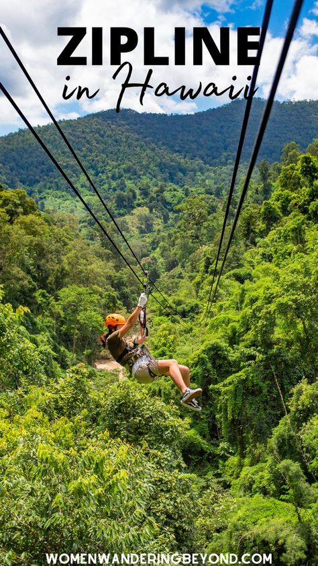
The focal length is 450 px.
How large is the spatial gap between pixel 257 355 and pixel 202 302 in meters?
18.4

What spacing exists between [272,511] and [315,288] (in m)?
6.08

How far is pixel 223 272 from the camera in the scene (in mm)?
34156

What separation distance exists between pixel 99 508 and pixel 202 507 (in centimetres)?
598

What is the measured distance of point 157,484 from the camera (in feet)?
30.9

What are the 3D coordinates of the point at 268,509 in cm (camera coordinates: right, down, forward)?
(243, 504, 1013)

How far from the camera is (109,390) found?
11617mm

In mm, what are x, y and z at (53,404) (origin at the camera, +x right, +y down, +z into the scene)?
(-2315, 2654, 9953)

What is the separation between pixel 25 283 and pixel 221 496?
61.1 feet

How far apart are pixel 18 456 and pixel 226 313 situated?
50.0ft

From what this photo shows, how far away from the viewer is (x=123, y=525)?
16.5 ft

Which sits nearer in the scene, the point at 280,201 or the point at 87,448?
the point at 87,448

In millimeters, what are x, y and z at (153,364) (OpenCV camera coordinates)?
(-59, 950, 5340)

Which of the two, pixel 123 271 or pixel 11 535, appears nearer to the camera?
pixel 11 535

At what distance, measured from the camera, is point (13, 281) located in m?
25.7

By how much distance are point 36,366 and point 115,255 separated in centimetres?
4593

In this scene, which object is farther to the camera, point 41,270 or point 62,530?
point 41,270

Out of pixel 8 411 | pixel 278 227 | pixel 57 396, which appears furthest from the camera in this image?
pixel 278 227

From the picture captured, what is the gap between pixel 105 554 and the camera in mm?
4969

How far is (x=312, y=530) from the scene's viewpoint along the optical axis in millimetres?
8812

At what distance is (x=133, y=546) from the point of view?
506 centimetres

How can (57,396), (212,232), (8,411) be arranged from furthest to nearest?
1. (212,232)
2. (57,396)
3. (8,411)

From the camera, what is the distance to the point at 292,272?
14.1 metres
